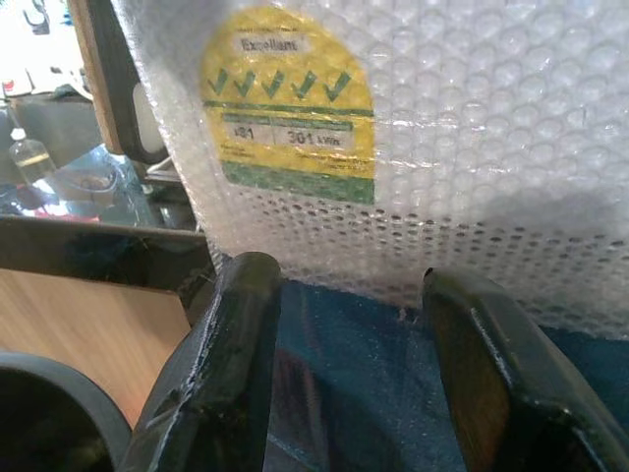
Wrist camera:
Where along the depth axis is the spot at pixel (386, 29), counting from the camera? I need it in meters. 0.133 m
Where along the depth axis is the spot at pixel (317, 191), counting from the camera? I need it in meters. 0.193 m
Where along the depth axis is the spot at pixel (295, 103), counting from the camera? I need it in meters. 0.161 m
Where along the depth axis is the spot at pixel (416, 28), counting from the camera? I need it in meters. 0.131 m
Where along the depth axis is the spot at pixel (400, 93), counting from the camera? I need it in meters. 0.147 m
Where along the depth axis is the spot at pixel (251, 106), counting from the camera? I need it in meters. 0.170 m
